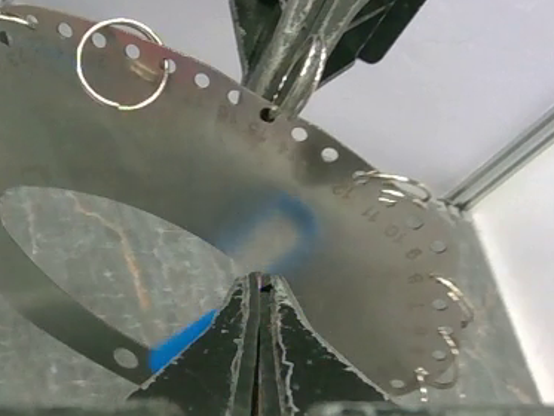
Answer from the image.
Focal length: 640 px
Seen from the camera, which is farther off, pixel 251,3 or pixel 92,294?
pixel 92,294
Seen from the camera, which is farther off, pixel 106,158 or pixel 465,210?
pixel 465,210
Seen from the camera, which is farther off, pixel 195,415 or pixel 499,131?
pixel 499,131
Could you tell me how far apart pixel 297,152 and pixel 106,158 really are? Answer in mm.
54
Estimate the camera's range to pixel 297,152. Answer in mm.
169
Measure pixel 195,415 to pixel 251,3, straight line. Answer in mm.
170
